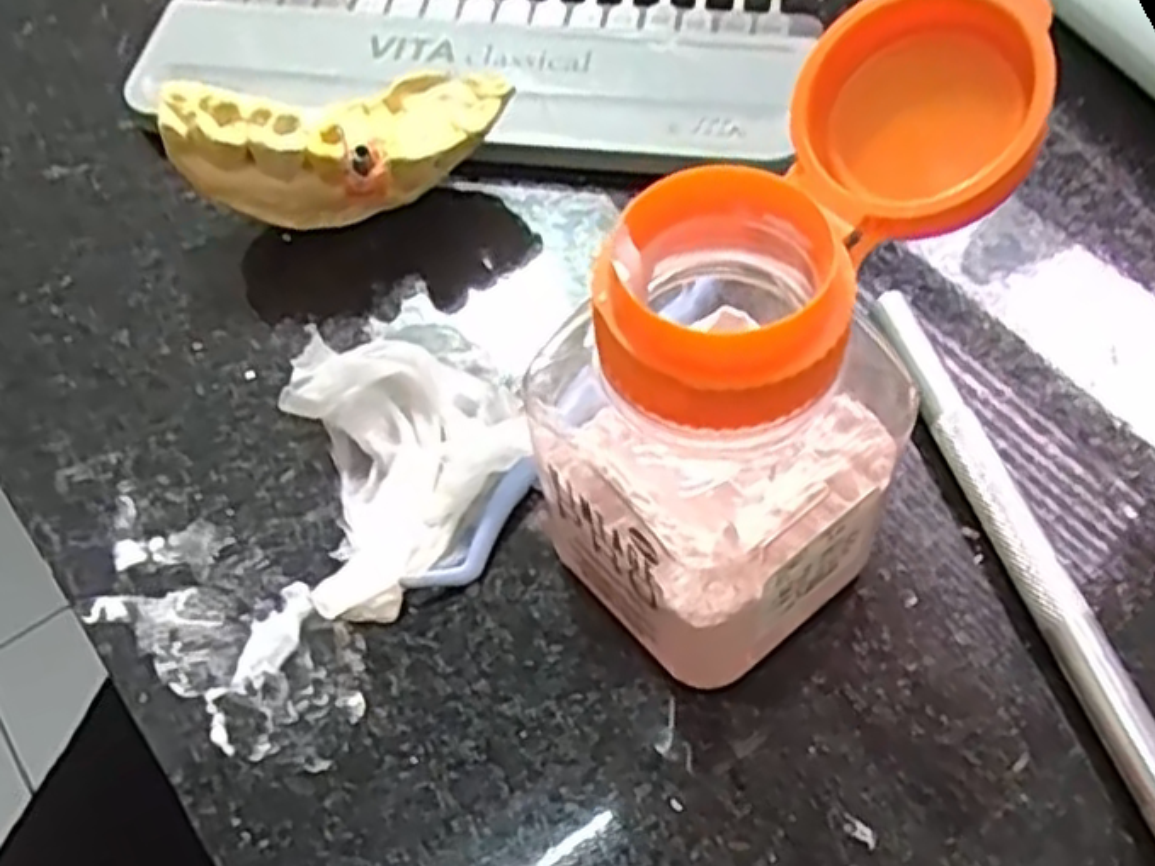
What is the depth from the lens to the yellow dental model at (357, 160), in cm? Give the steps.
Opposite edges: (156, 109), (514, 94)
True size across the view ≈ 6.9 cm
Size in pixels = √((514 − 156)² + (109 − 94)²) = 358 px
Focal length ≈ 1020 px
Distance from the camera = focal length × true size / size in pixels = 1020 × 6.9 / 358 = 19.7 cm
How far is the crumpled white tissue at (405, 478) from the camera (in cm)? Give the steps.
Opposite edges: (390, 338), (388, 623)
True size across the view ≈ 4.8 cm
Size in pixels = √((390 − 388)² + (623 − 338)²) = 285 px
Distance from the camera = focal length × true size / size in pixels = 1020 × 4.8 / 285 = 17.2 cm
